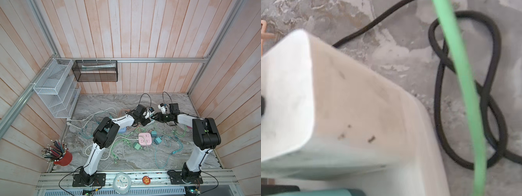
From the lens, the surface at (267, 122) is about 70 millimetres away.
The straight-line distance between the surface at (497, 128) and the white socket @ (416, 190) is 44 millimetres.
The white socket @ (416, 190) appears at a camera distance of 103 millimetres.
Between the surface at (317, 154) and the surface at (267, 122), the distance is 17 millimetres.
The surface at (281, 125) sits 67 millimetres from the camera.
